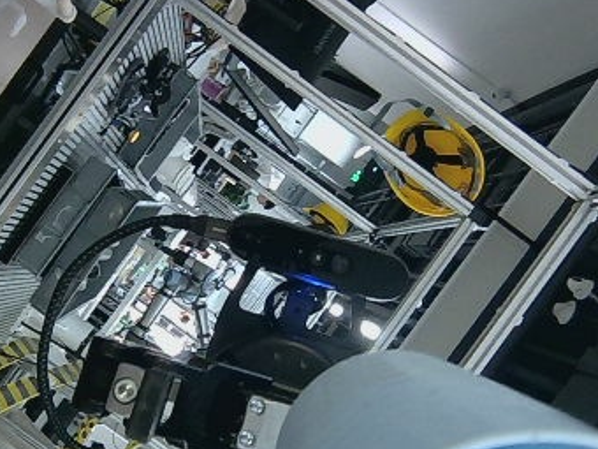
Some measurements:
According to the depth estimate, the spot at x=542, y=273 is 141.7 centimetres from the camera.
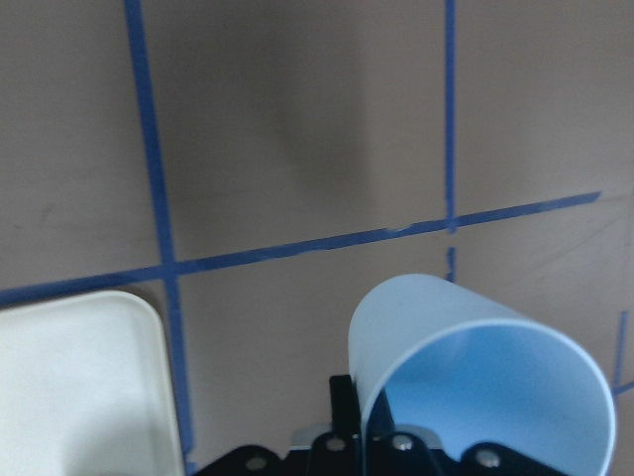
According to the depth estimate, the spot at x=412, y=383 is 20.4 centimetres from the camera.
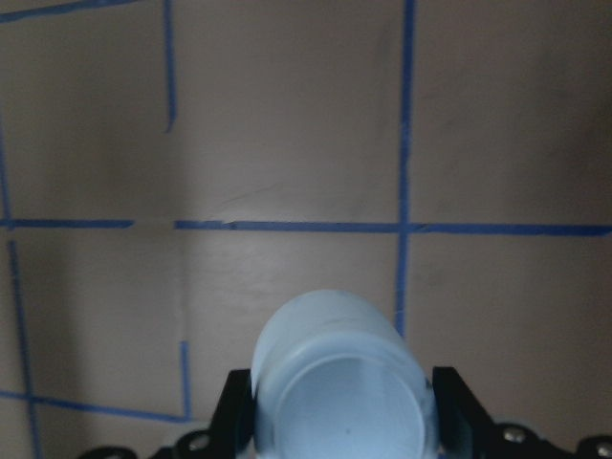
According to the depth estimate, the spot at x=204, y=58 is 45.4 centimetres from the camera.
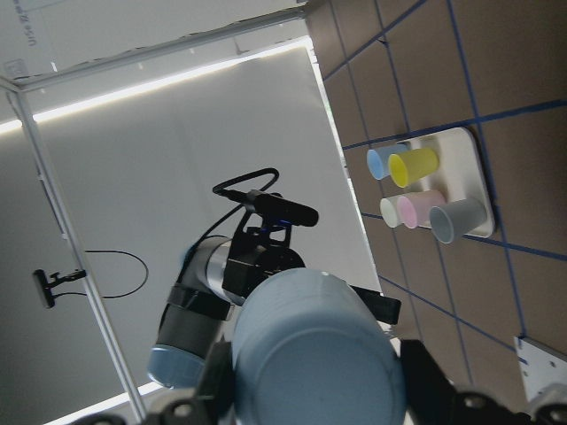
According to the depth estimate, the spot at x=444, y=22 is 64.4 centimetres from the camera.
